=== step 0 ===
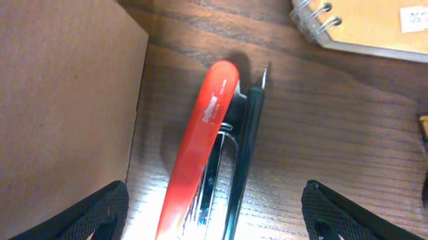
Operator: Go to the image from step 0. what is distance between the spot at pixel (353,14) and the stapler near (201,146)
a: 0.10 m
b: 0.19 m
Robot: a
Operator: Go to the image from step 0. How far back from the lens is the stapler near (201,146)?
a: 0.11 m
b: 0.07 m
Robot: a
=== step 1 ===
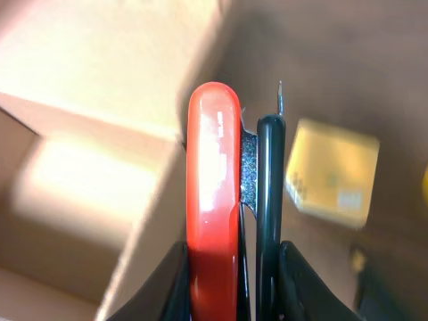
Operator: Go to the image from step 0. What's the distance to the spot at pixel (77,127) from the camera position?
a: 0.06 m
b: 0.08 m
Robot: b
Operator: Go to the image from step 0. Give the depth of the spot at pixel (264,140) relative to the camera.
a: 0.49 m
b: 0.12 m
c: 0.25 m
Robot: b
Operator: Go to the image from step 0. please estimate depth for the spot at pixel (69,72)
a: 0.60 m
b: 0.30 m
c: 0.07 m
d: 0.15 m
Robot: c
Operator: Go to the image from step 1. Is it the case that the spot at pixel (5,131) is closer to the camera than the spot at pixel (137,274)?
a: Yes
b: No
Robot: b
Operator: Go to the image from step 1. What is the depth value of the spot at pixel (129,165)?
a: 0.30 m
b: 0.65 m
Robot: a
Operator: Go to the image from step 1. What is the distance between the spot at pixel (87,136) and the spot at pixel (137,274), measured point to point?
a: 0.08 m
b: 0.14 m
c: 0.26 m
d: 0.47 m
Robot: b
